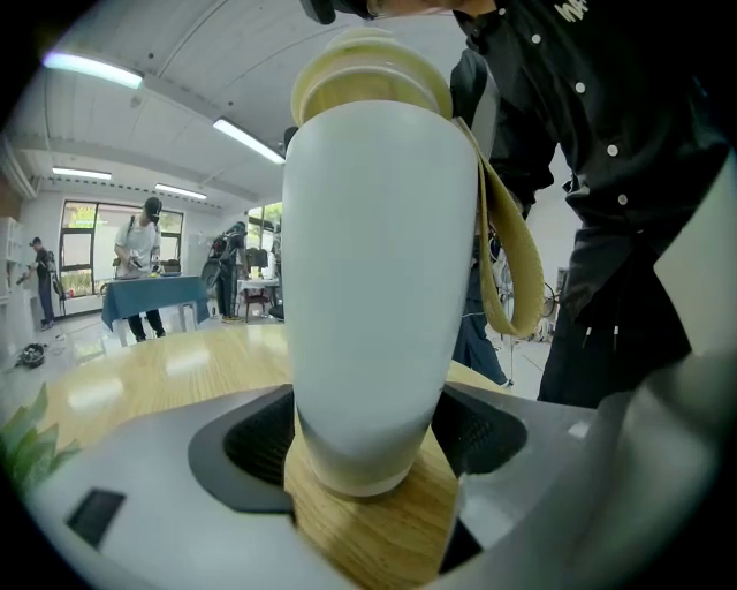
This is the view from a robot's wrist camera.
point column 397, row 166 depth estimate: 7 centimeters
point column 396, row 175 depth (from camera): 7 centimeters
